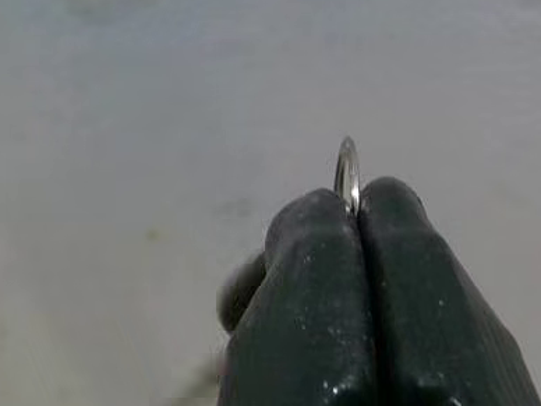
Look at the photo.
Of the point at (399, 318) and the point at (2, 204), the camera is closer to the point at (399, 318).
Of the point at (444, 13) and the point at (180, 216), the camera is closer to the point at (444, 13).
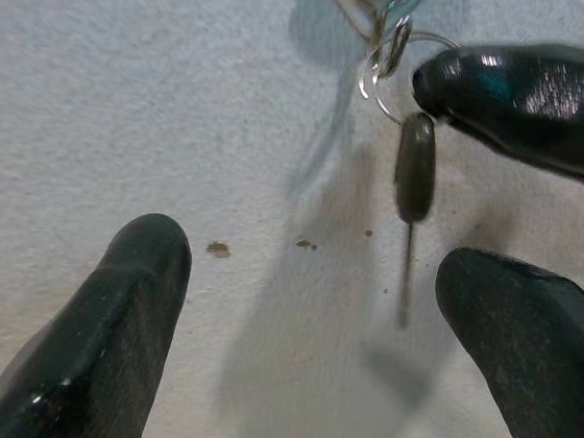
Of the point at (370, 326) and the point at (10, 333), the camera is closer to the point at (10, 333).
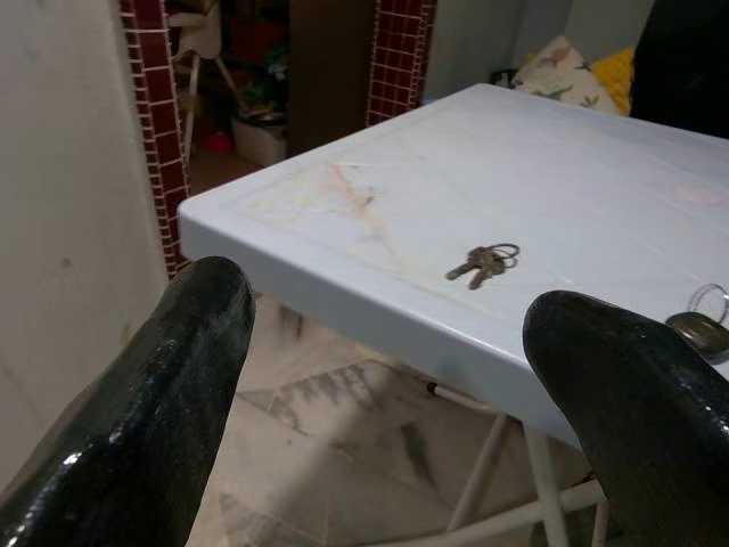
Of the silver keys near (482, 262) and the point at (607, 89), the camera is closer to the silver keys near (482, 262).
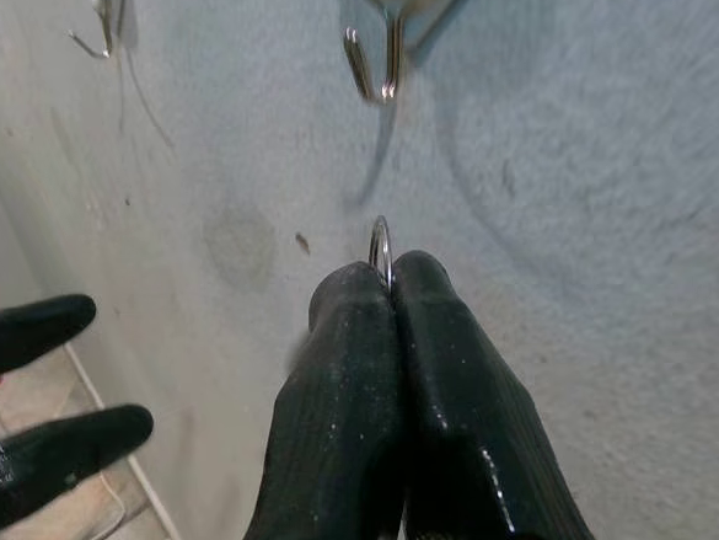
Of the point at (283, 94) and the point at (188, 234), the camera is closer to the point at (283, 94).
